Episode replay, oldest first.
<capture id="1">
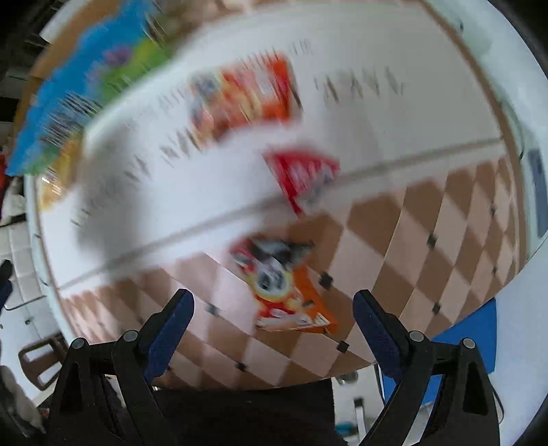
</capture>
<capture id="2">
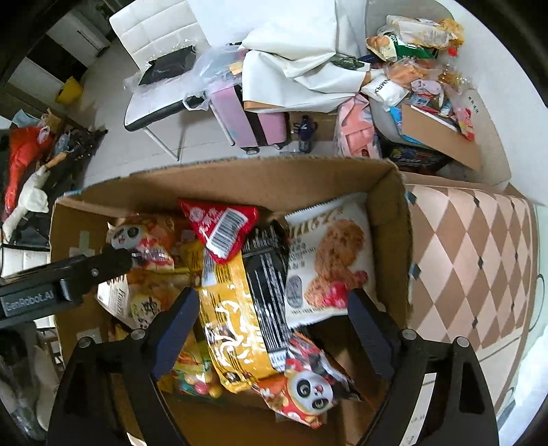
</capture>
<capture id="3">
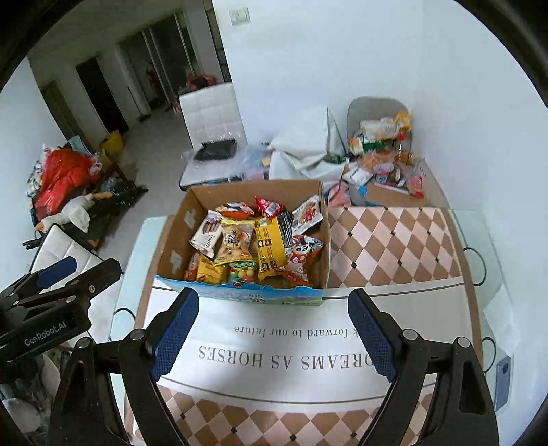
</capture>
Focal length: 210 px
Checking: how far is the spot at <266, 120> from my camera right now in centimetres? Roughly 102.2 cm from the viewpoint.
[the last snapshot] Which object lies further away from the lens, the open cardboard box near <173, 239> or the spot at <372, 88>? The spot at <372, 88>, I'd say.
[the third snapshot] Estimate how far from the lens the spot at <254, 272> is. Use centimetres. Approximately 43.5 cm.
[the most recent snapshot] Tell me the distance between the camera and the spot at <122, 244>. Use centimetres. Roughly 145.8 cm.
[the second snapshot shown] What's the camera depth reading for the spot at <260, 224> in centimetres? I'd say 17.7 cm.
